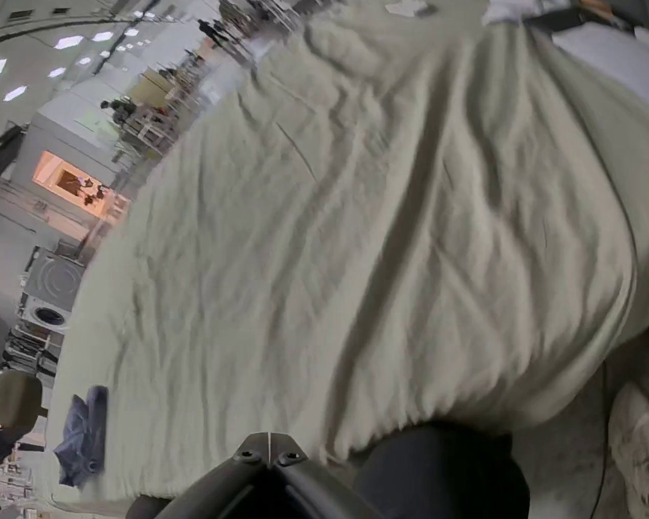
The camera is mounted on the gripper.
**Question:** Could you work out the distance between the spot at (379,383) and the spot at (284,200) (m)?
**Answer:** 0.243 m.

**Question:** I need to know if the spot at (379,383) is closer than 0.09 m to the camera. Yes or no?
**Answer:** No.

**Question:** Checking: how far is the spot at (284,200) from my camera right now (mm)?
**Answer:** 349 mm.

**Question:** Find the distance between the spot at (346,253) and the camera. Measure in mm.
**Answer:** 258 mm.

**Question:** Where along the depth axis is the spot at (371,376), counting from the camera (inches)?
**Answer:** 7.4 in.

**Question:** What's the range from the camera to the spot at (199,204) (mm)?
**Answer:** 502 mm.

